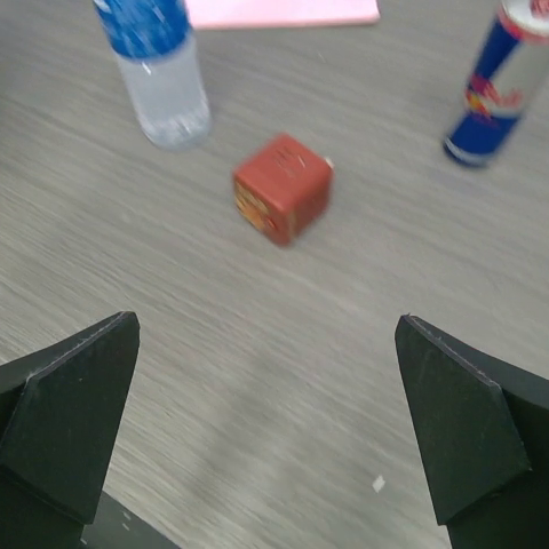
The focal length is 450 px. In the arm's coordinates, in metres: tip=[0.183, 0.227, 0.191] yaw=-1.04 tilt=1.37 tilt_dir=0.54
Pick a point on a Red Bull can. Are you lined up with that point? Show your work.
Red Bull can: pixel (531, 31)
Spot straight below the gripper: (284, 422)
Error right in the picture ≈ 0.166 m
Error up in the picture ≈ 0.216 m
Picture right, in the arm's axes = (cos(yaw), sin(yaw)) = (cos(-1.04), sin(-1.04)) = (0.506, -0.862)
Picture up, in the arm's axes = (-sin(yaw), cos(yaw)) = (0.862, 0.506)
Move = error right × picture right + error up × picture up = 0.166 × (0.506, -0.862) + 0.216 × (0.862, 0.506) = (0.270, -0.034) m
New position = tip + move = (0.183, 0.227) + (0.270, -0.034) = (0.453, 0.193) m
Distance to move = √(0.270² + (-0.034)²) = 0.272 m
Lined up (within 0.02 m)? 0.272 ≥ 0.02, so no
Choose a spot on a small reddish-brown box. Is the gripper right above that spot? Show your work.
Small reddish-brown box: pixel (283, 185)
Spot straight below the gripper: (284, 422)
Error right in the picture ≈ 0.004 m
Error up in the picture ≈ 0.154 m
Picture right, in the arm's axes = (cos(yaw), sin(yaw)) = (cos(-1.04), sin(-1.04)) = (0.506, -0.862)
Picture up, in the arm's axes = (-sin(yaw), cos(yaw)) = (0.862, 0.506)
Move = error right × picture right + error up × picture up = 0.004 × (0.506, -0.862) + 0.154 × (0.862, 0.506) = (0.135, 0.074) m
New position = tip + move = (0.183, 0.227) + (0.135, 0.074) = (0.318, 0.301) m
Distance to move = √(0.135² + 0.074²) = 0.154 m
Lined up (within 0.02 m)? 0.154 ≥ 0.02, so no
